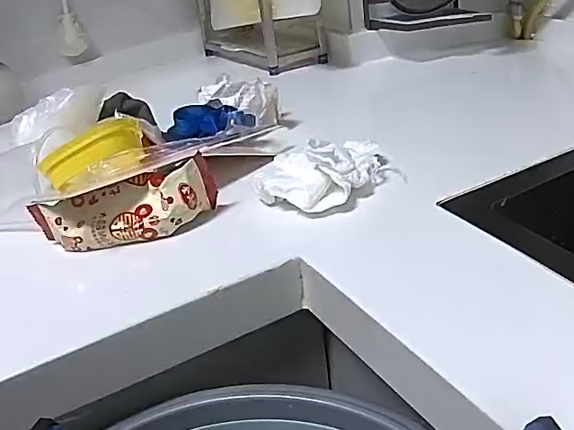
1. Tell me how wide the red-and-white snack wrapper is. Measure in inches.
Around 1.6 inches.
